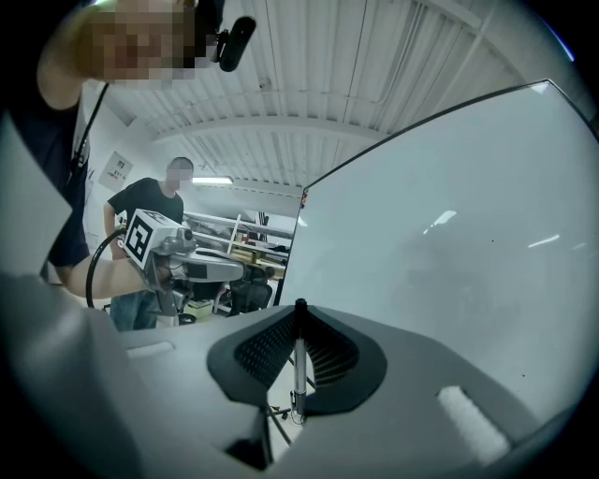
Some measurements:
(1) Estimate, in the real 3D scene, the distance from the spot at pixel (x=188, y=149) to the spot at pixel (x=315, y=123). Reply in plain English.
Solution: Around 2.49 m.
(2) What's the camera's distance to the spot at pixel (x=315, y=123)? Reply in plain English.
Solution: The camera is 1.33 m from the spot at pixel (x=315, y=123).
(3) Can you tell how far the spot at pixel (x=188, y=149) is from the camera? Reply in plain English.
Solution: 2.02 m or so.
